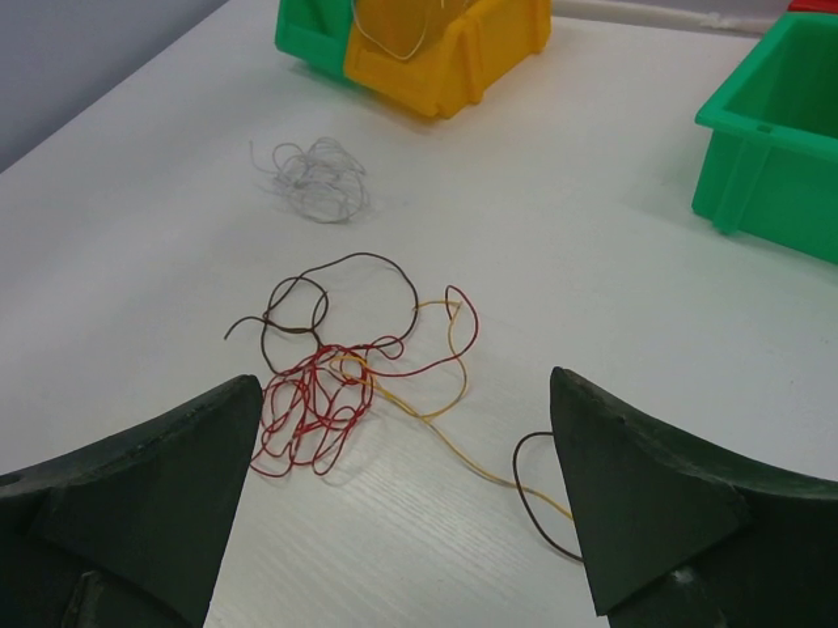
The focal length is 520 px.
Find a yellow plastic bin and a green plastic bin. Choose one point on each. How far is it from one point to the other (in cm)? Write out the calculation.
Yellow plastic bin: at (485, 42), depth ≈ 42.4 cm
Green plastic bin: at (769, 173), depth ≈ 28.4 cm
Offset in the image plane ≈ 20.3 cm
Depth offset = 42.4 - 28.4 = 14.0 cm
Total distance = sqrt(offset in the image plane^2 + depth offset^2) = sqrt(20.3^2 + 14.0^2) = 24.7 cm
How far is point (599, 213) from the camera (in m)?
0.363
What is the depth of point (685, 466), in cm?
7.9
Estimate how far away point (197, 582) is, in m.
0.106
